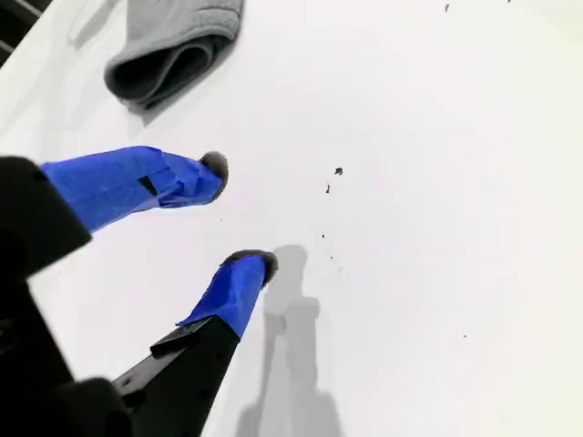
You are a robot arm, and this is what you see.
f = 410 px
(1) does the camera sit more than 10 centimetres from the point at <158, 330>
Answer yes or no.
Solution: yes
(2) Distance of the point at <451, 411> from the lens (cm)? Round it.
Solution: 12
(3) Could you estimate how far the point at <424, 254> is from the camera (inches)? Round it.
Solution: 6
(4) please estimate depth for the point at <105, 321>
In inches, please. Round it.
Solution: 9
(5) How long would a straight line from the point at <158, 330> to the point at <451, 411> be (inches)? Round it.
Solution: 6
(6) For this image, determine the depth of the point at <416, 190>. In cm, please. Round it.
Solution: 15
